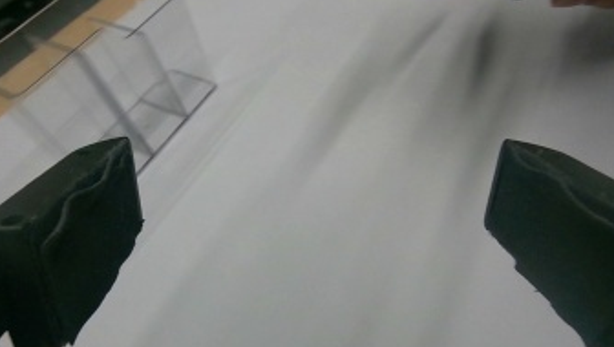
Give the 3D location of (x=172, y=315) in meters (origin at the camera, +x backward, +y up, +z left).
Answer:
(-0.222, -0.081, 0.077)

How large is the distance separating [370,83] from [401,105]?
3.4 centimetres

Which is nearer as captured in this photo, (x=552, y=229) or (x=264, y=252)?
(x=552, y=229)

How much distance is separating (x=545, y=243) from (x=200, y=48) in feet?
0.906

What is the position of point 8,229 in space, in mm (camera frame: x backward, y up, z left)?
(-57, -8, 45)

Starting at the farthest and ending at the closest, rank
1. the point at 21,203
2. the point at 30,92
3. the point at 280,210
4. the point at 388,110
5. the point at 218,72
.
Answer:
1. the point at 218,72
2. the point at 388,110
3. the point at 280,210
4. the point at 30,92
5. the point at 21,203

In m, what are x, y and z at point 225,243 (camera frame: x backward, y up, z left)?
(-0.245, -0.044, 0.051)

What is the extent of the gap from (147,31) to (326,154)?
5.59 inches

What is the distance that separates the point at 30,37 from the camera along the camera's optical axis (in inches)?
9.40

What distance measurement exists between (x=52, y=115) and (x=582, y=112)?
33.1 cm

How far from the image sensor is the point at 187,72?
0.969ft

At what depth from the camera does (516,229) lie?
0.285 feet

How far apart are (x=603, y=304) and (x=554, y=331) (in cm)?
15.4

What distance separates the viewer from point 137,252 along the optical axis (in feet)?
0.816

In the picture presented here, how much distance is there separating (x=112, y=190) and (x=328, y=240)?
0.173m

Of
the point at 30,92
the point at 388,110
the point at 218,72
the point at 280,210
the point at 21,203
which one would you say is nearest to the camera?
the point at 21,203

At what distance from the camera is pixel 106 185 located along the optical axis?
0.076m

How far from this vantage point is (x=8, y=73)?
22.7cm

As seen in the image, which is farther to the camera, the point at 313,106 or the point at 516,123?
the point at 313,106

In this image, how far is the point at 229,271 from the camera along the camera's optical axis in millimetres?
234

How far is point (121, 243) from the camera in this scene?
0.081 meters

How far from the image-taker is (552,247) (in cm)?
7.8

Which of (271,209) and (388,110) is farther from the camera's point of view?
(388,110)
